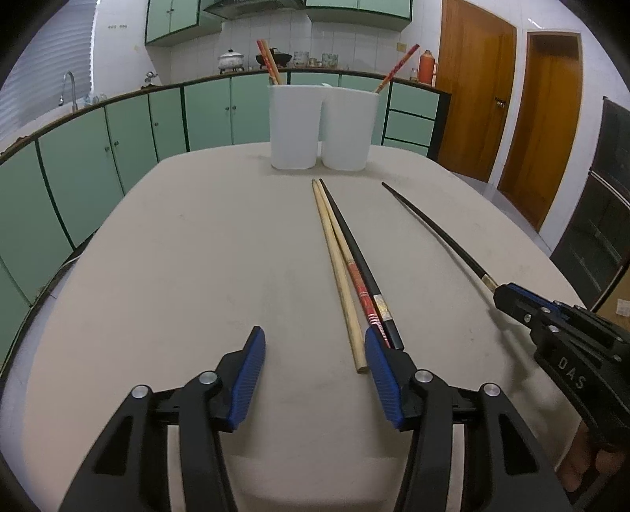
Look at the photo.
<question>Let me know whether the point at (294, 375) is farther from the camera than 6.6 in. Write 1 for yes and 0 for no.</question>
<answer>0</answer>
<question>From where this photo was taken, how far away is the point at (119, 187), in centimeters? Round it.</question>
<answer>Looks like 108 cm.</answer>
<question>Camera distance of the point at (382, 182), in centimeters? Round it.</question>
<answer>Looks like 31 cm.</answer>
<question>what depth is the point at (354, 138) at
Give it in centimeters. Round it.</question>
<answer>Somewhere near 30 cm.</answer>
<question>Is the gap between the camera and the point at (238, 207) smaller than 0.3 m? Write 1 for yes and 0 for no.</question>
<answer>1</answer>
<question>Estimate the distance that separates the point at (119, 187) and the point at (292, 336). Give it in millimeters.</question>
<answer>Somewhere around 1624 mm.</answer>
